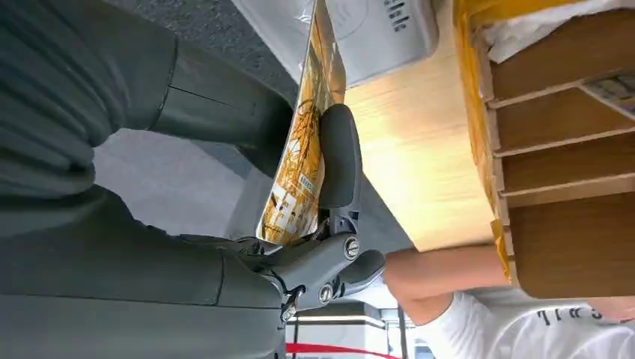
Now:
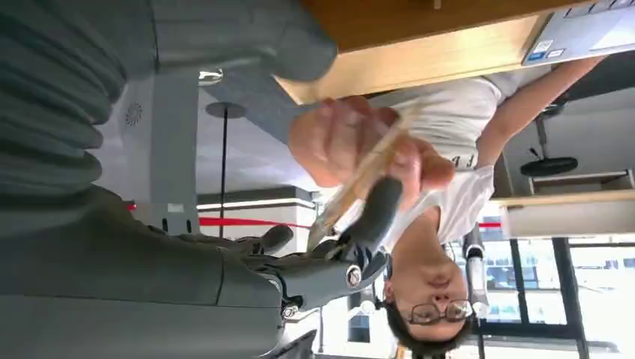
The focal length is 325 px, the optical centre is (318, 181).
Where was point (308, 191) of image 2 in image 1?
[378, 307]
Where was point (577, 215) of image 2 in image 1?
out of view
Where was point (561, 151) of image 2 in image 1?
out of view
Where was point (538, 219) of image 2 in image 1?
out of view
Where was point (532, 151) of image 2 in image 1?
out of view
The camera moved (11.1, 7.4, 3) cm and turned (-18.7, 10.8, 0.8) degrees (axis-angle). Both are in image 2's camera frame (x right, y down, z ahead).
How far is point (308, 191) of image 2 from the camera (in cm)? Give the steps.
Match in image 1: (378, 307)
Lens distortion: small
Without the rotation = (378, 307) rotated by (18.7, -10.8, -0.8) degrees = (315, 193)
Shift in x = 315 - 308 = 7 px, too small to triangulate
Depth by eye ≈ 626.8 cm
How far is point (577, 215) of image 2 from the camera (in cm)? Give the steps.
Match in image 1: out of view, so can't triangulate
Depth by eye ≈ 211.3 cm
